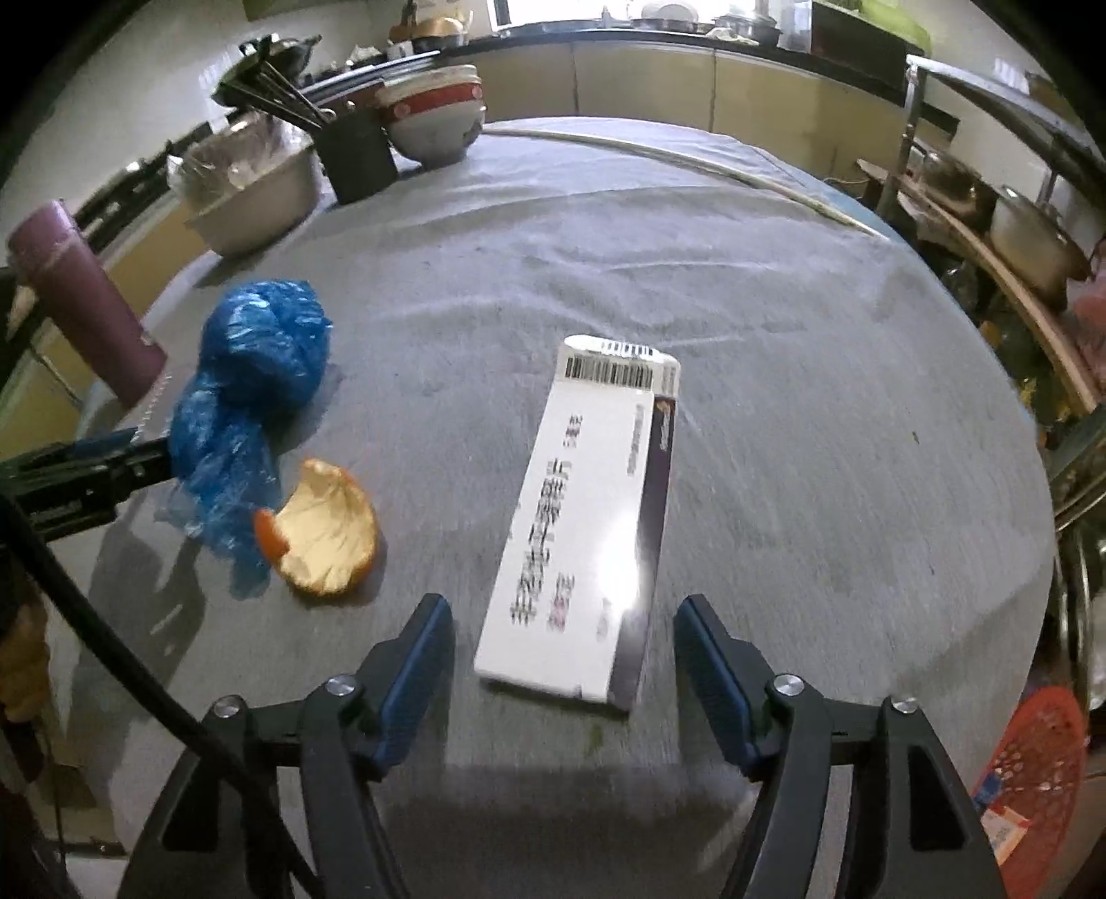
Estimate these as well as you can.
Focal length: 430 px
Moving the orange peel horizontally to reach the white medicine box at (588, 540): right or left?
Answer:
right
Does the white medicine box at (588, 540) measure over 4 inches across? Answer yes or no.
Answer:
No.
